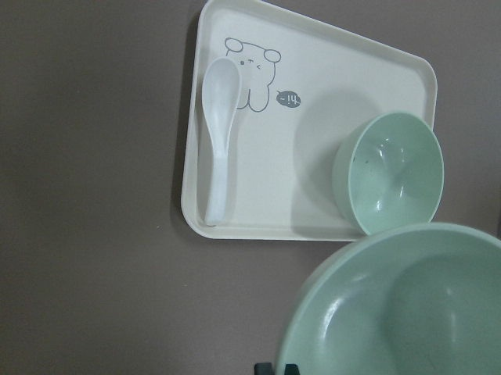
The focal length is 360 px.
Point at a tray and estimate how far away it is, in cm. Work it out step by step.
Position in the image: (317, 78)
Edge pixels: (299, 239), (321, 22)
Apparent span = sqrt((321 - 299)^2 + (239 - 22)^2) = 218 px
Real span: about 22.3 cm
Distance from the camera = focal length * real span / apparent span = 360 * 22.3 / 218 = 36.8 cm
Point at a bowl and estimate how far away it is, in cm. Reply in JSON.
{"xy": [388, 163], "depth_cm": 41.7}
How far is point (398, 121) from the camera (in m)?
0.372
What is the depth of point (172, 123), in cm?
31.8
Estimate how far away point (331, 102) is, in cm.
39.2
